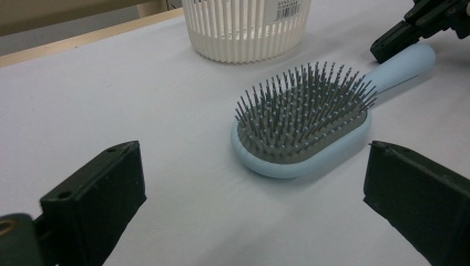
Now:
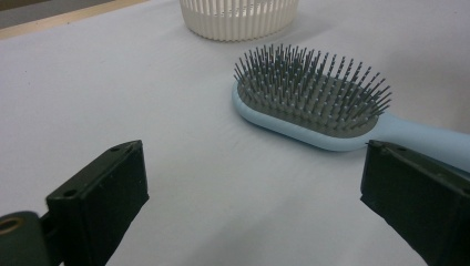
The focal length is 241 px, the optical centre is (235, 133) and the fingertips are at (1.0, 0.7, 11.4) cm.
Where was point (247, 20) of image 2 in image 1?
[255, 42]
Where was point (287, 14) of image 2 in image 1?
[295, 35]
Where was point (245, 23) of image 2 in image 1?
[253, 45]
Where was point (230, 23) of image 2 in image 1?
[237, 45]
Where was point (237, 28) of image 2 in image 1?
[245, 50]
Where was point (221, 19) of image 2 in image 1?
[228, 41]
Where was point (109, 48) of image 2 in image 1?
[116, 71]
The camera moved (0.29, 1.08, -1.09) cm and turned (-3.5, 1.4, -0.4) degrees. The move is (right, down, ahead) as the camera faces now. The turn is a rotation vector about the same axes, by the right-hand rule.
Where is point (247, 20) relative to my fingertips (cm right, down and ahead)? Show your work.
Same point in image 1: (255, 42)
Lens distortion: small
Corrected for the turn = (255, 42) rotated by (3.5, -1.4, 0.4) degrees = (250, 25)
Shift in y = 25 - 20 = 5 px, too small to triangulate
Depth: about 25.4 cm
Right of the camera = (x - centre x) * depth / focal length = (247 - 235) * 25.4 / 241 = 1.3 cm
Down from the camera = (y - centre y) * depth / focal length = (20 - 133) * 25.4 / 241 = -11.9 cm
Offset = (right, down, depth) - fingertips = (1.3, -11.9, 25.4) - (1.0, 0.7, 11.4) = (0.3, -12.6, 14.0) cm
Between the fingers? no
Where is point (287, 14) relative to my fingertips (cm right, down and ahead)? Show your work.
Same point in image 1: (295, 35)
Lens distortion: small
Corrected for the turn = (295, 35) rotated by (3.5, -1.4, 0.4) degrees = (291, 18)
Shift in x = 291 - 287 = 4 px, too small to triangulate
Depth: about 28.2 cm
Right of the camera = (x - centre x) * depth / focal length = (287 - 235) * 28.2 / 241 = 6.1 cm
Down from the camera = (y - centre y) * depth / focal length = (14 - 133) * 28.2 / 241 = -13.9 cm
Offset = (right, down, depth) - fingertips = (6.1, -13.9, 28.2) - (1.0, 0.7, 11.4) = (5.1, -14.6, 16.8) cm
Between the fingers? no
